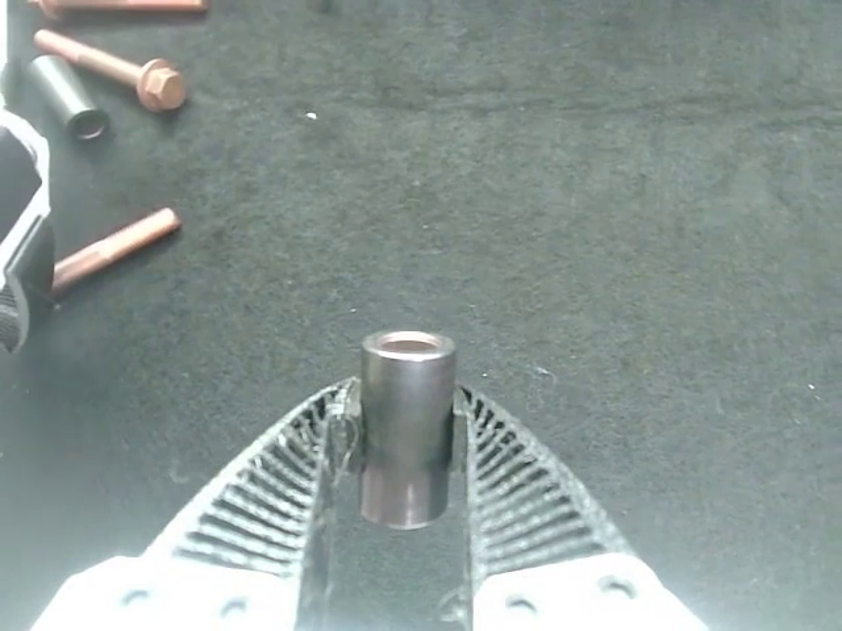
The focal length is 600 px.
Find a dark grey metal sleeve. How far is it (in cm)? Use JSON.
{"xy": [407, 447], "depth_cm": 11.5}
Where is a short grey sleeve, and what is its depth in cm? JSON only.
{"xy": [67, 95], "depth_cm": 26.3}
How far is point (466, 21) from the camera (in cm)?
25.9
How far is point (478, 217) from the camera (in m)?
0.237
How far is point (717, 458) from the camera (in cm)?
20.6
